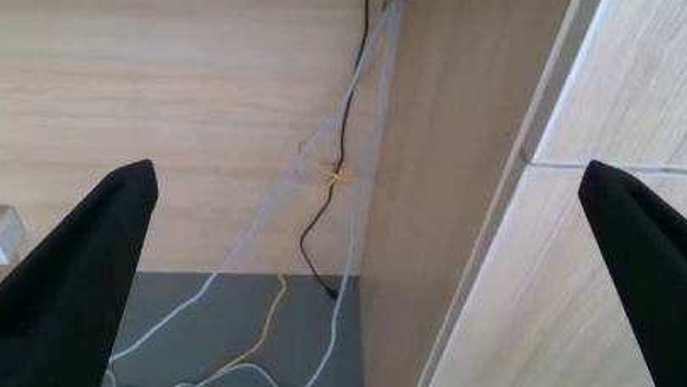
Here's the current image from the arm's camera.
**Question:** When you look at this photo, can you tell me which of the two, the spot at (664, 173) or the spot at (418, 11), is positioned farther away from the camera that took it?
**Answer:** spot at (418, 11)

**Question:** When you look at this photo, can you tell me which of the two, the spot at (397, 384) or the spot at (530, 253), is positioned farther away from the camera that took it?
**Answer:** spot at (397, 384)

**Question:** When you look at this photo, can you tell me which of the two, the spot at (572, 126) or the spot at (263, 22), is positioned farther away from the camera that took it?
**Answer:** spot at (263, 22)

**Question:** depth of the spot at (209, 308)
(Unit: cm) Leave out the unit.
**Answer:** 120.1

**Question:** Based on this photo, what's the distance between the spot at (530, 253) and the spot at (263, 22)? (Unit: cm) Leave out the unit.
**Answer:** 57.1

**Question:** Can you estimate how far the spot at (397, 384) is from the spot at (418, 11)? (Unit: cm) Leave out the unit.
**Answer:** 46.9

**Question:** If you stretched a string from the spot at (209, 308) straight to the spot at (664, 173), how long would it be? (Unit: cm) Leave out the unit.
**Answer:** 99.7

